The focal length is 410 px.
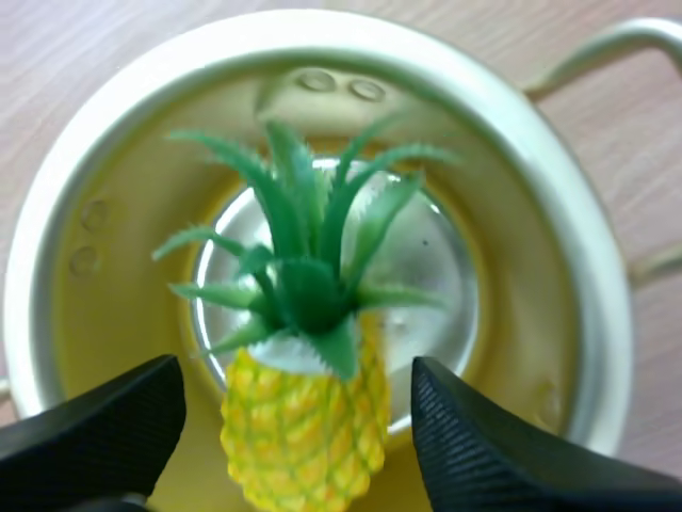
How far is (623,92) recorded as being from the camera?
0.156m

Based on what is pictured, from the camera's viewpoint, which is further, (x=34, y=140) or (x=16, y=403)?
(x=34, y=140)

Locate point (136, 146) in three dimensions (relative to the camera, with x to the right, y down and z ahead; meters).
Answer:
(-0.063, -0.035, 0.125)

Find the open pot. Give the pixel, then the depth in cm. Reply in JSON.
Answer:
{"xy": [321, 30], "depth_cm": 9.9}

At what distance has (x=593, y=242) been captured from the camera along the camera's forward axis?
0.288ft

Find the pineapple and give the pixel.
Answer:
[304, 428]

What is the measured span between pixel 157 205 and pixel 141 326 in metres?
0.048

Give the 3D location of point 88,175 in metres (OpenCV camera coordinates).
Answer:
(-0.074, -0.025, 0.119)

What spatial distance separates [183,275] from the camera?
179 millimetres

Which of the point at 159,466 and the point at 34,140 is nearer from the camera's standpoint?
the point at 159,466

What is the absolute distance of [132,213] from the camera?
144 mm

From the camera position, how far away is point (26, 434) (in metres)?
0.068

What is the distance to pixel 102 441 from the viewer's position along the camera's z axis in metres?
0.079

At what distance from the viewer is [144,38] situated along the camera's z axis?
187 millimetres

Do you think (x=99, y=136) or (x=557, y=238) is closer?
(x=557, y=238)

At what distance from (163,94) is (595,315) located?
0.396 feet

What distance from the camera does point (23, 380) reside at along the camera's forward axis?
118 mm

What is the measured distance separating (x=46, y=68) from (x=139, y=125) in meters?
0.124

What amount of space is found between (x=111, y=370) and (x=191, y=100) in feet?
0.317
